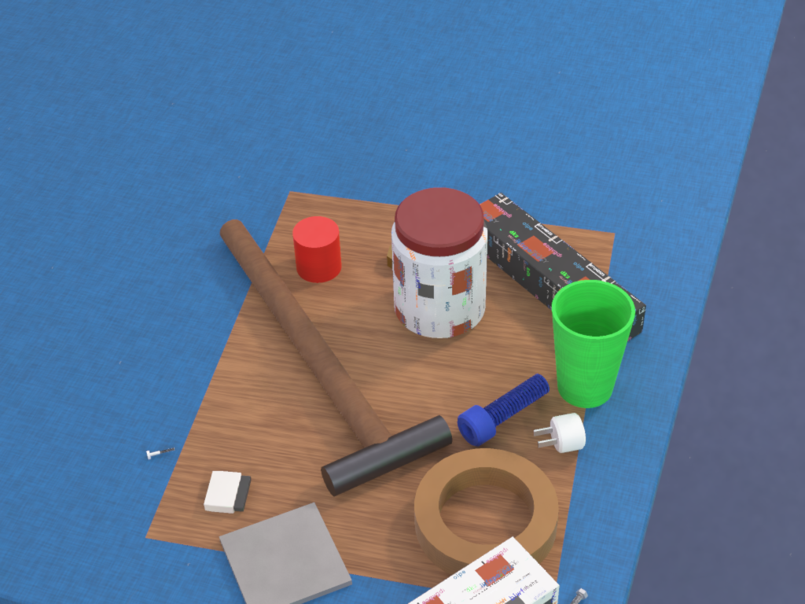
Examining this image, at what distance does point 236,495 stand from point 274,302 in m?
0.208

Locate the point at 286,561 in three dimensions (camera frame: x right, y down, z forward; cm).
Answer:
(-9.1, 20.4, 110.2)

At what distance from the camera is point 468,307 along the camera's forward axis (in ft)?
4.103

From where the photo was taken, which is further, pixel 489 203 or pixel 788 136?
pixel 788 136

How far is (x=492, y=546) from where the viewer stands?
1086 millimetres

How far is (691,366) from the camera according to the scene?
2172mm

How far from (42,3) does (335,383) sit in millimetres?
733

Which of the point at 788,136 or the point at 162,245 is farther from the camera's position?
the point at 788,136

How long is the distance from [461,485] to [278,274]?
29.0 cm

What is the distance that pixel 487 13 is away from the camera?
1.637 m

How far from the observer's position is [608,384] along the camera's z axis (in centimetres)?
119.4

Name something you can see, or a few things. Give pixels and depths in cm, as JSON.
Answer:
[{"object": "plug", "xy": [564, 433], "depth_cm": 116.1}]

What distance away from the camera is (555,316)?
1154 mm

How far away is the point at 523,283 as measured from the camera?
1.314 m

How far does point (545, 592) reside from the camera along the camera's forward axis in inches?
38.71

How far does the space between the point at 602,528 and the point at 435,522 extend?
0.447ft

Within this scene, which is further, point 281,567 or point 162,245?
point 162,245

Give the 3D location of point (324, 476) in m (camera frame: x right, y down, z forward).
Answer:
(-0.064, 0.143, 1.152)
